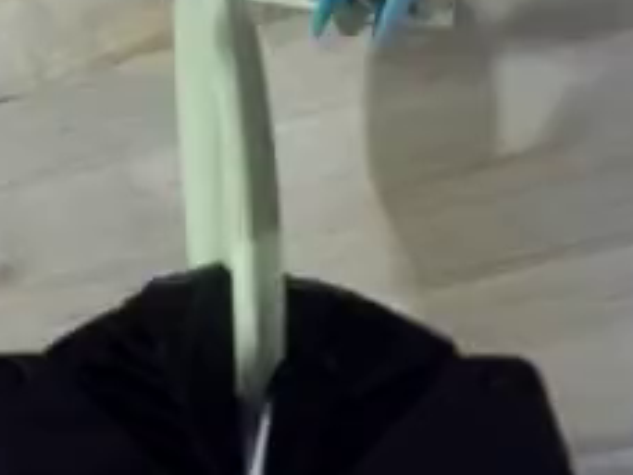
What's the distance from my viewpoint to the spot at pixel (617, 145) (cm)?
45.4 centimetres
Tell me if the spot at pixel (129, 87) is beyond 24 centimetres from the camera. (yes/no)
Yes
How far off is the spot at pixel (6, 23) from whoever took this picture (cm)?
48.6 centimetres
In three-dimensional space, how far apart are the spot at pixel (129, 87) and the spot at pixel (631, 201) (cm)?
23.5 centimetres
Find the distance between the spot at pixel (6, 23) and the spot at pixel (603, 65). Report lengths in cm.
28.0 centimetres
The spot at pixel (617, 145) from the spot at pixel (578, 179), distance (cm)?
2.2 centimetres
